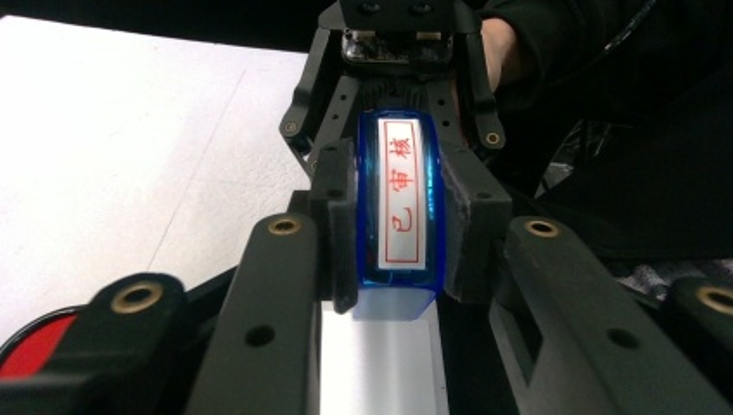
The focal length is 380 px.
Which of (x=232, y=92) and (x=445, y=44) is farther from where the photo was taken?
(x=232, y=92)

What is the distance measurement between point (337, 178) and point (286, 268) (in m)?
0.031

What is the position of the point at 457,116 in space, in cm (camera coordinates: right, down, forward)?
(4.2, -4.2, 17.4)

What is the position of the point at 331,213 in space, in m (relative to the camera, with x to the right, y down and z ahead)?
(-0.008, 0.001, 0.084)

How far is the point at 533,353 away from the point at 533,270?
1.7cm

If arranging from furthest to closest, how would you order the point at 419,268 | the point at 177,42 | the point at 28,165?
1. the point at 177,42
2. the point at 28,165
3. the point at 419,268

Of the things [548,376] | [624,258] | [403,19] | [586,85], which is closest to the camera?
[548,376]

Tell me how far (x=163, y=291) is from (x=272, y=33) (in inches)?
22.06

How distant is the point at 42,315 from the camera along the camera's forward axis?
226 mm

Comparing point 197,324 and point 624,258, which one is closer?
point 197,324

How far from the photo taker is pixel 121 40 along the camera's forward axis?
1.490ft

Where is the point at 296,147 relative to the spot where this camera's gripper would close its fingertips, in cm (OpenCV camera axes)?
(-3.6, -2.2, 6.1)

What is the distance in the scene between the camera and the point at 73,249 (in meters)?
0.257

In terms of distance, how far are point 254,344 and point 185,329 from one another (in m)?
0.017

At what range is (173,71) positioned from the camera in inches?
16.61

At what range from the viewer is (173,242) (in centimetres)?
27.1

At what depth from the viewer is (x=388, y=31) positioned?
0.167 m

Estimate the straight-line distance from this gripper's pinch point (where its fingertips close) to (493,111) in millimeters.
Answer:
81

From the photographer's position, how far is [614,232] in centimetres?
29.4

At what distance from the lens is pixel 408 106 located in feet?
0.574

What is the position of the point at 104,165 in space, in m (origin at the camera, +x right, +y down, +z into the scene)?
(-0.221, -0.036, 0.314)

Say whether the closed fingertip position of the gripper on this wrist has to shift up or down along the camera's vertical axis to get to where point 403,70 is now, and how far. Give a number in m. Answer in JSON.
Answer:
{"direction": "up", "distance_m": 0.058}

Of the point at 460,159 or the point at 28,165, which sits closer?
the point at 460,159

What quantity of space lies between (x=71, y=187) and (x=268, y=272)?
12.40 inches

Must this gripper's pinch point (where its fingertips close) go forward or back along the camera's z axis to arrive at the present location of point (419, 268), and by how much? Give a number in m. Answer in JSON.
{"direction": "back", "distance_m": 0.017}

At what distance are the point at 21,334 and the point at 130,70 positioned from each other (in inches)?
12.37

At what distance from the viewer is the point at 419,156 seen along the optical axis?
0.093 metres
